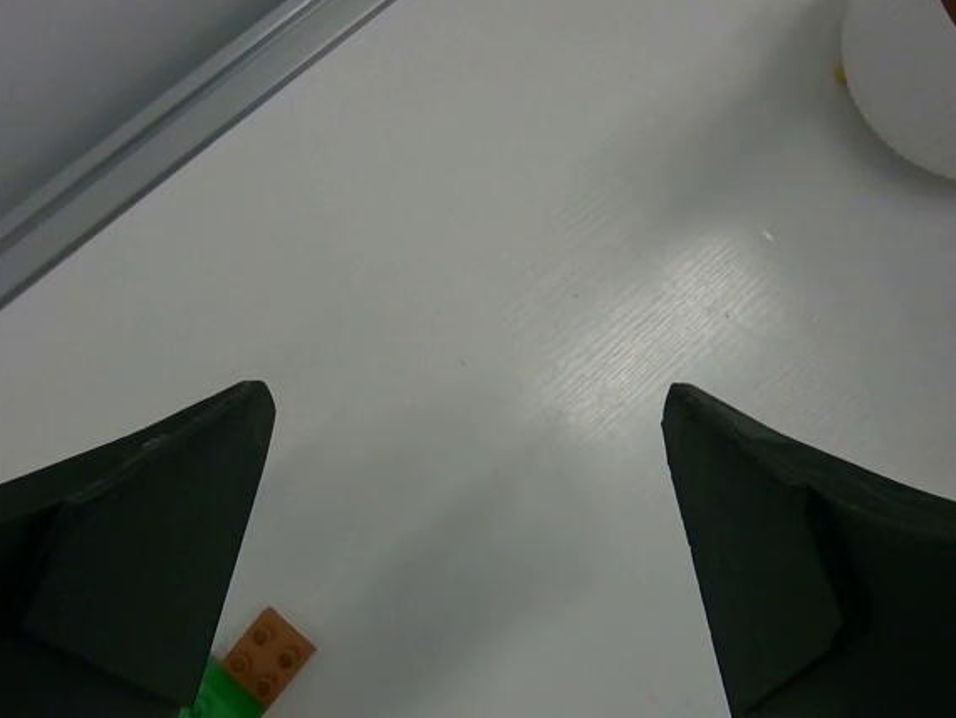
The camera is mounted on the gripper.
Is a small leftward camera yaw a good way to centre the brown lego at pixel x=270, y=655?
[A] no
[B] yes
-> [B]
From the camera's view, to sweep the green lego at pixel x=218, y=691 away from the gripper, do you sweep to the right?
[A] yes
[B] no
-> [B]
